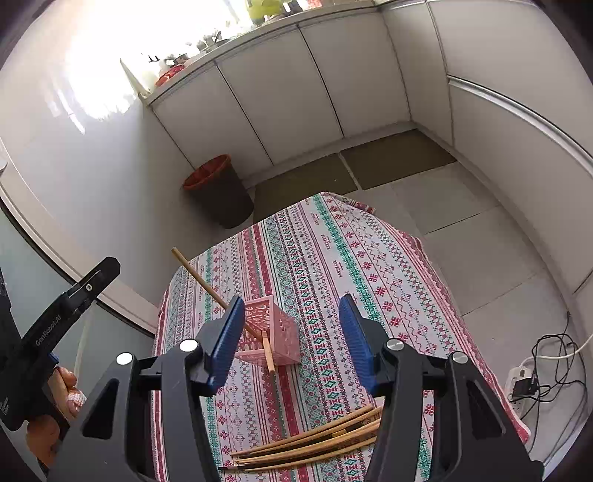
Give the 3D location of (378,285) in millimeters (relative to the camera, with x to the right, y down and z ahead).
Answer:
(137, 64, 343)

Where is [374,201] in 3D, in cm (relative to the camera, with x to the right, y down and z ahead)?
(31.2, -16.6, 82.9)

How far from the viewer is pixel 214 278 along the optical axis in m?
0.508

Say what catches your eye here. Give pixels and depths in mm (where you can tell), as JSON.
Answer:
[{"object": "holder", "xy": [272, 336], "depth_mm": 255}, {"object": "chopstick", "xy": [208, 287]}, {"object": "small table", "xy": [371, 260], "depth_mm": 380}]

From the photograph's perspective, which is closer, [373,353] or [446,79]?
[373,353]

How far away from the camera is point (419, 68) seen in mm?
615

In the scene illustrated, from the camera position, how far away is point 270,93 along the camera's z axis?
0.872 meters

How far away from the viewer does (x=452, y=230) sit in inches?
23.85

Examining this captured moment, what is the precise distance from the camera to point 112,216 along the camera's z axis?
0.557m

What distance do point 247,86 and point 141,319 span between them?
3.267ft

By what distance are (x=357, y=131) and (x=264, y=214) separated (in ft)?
2.128

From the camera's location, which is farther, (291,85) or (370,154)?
(370,154)

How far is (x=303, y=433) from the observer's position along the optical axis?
233 mm

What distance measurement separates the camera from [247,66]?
765 mm

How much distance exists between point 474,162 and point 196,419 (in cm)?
96.4

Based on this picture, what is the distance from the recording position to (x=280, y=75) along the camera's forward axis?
80.9cm

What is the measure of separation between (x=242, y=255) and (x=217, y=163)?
2.390 ft

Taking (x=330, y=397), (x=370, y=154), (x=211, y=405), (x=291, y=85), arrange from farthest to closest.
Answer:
(x=370, y=154) > (x=291, y=85) > (x=211, y=405) > (x=330, y=397)
